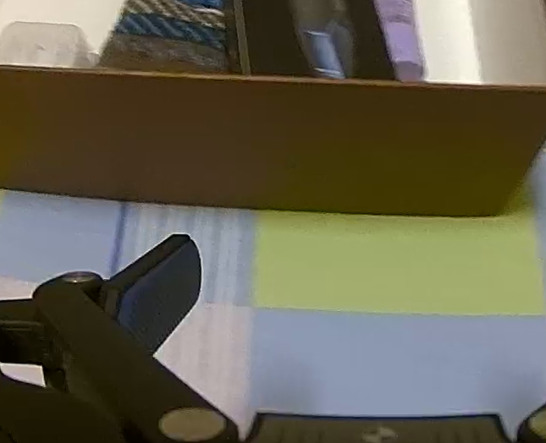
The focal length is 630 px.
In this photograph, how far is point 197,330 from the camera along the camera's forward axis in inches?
12.15

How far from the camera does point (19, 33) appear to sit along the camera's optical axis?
1.154 feet

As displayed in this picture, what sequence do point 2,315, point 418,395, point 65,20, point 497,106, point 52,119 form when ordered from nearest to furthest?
point 2,315 → point 497,106 → point 52,119 → point 418,395 → point 65,20

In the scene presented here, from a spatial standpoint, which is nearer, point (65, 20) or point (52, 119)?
point (52, 119)

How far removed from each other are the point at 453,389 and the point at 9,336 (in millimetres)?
241

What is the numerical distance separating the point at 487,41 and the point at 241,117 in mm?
180

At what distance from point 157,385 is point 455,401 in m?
0.243

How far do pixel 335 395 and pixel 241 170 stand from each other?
0.115 meters

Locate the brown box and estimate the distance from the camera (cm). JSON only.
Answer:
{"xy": [192, 138], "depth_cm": 26.8}

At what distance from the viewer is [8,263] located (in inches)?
12.76

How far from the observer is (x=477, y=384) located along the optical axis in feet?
0.951

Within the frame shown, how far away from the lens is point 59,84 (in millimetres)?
237

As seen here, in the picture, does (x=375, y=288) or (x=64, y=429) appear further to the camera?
(x=375, y=288)

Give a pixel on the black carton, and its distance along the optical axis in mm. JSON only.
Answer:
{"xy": [302, 15], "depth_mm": 316}

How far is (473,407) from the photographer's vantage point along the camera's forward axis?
0.286 meters

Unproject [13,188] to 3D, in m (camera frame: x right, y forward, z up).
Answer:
(-0.149, 0.340, 0.013)

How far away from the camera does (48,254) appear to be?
0.327m

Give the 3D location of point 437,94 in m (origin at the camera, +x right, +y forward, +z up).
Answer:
(0.060, 0.224, 0.046)

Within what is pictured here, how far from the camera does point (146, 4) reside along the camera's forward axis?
1.178 ft
